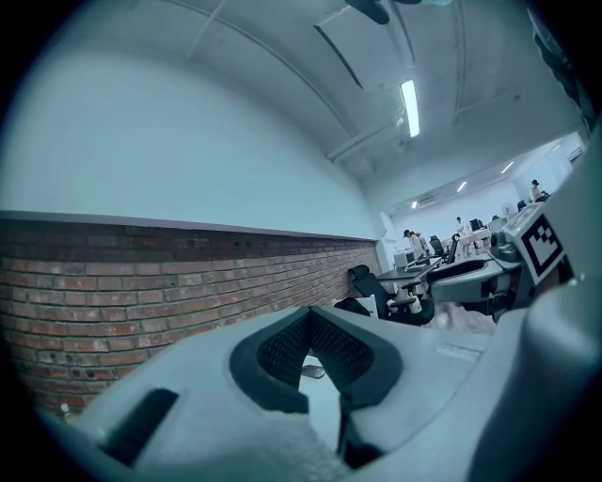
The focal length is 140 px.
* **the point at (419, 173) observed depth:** 2.50 metres
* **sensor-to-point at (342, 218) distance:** 1.71 metres
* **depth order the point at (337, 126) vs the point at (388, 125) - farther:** The point at (337, 126)
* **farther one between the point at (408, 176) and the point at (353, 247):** The point at (408, 176)
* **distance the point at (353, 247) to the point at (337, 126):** 1.90 metres
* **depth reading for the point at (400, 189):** 2.78 metres
